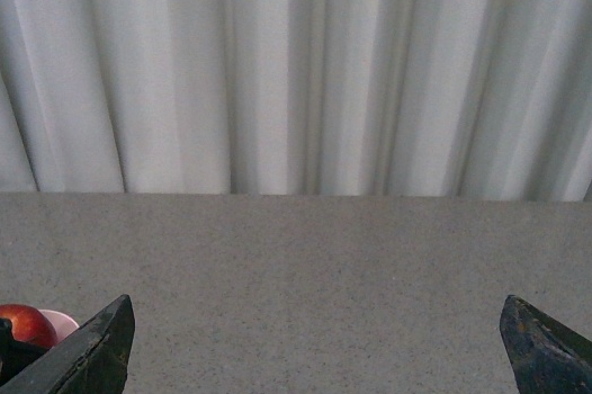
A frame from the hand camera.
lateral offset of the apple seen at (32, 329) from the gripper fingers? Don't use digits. Twenty centimetres to the left
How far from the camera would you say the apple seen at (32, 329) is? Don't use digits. Thirty-six centimetres
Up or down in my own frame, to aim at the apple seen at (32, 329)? Down
